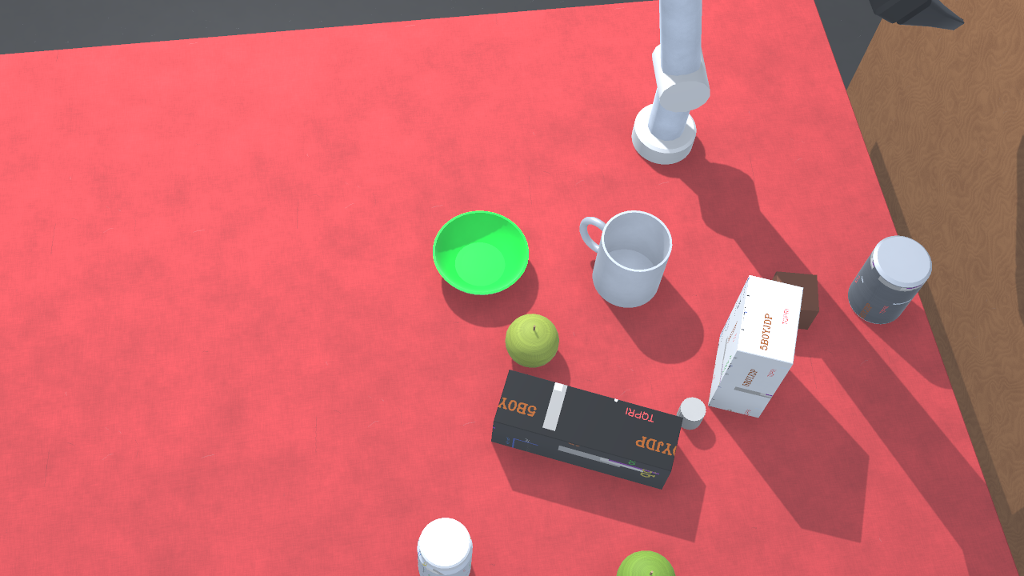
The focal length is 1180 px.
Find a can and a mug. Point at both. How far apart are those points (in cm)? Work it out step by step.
Can: pixel (890, 279), depth ≈ 145.0 cm
Mug: pixel (632, 250), depth ≈ 157.0 cm
Gap across the image ≈ 30.7 cm
Depth gap = 157.0 - 145.0 = 12.0 cm
Total distance = √(gap across the image² + depth gap²) = √(30.7² + 12.0²) = 33.0 cm
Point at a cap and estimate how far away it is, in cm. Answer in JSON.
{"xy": [691, 413], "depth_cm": 143.6}
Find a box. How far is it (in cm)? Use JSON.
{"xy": [756, 346], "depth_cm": 133.4}
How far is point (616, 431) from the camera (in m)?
1.379
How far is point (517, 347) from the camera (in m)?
1.442
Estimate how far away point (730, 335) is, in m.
1.423
